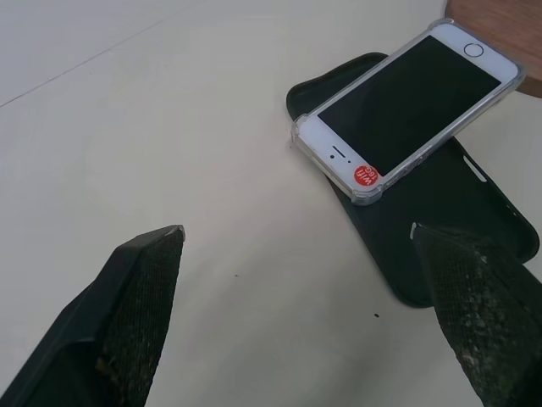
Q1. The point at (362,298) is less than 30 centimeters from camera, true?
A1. Yep

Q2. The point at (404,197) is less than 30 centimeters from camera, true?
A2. Yep

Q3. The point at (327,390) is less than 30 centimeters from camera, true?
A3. Yep

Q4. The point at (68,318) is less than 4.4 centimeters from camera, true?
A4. Nope

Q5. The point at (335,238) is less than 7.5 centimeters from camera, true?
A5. Nope

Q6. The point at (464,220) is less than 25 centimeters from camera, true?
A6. Yep

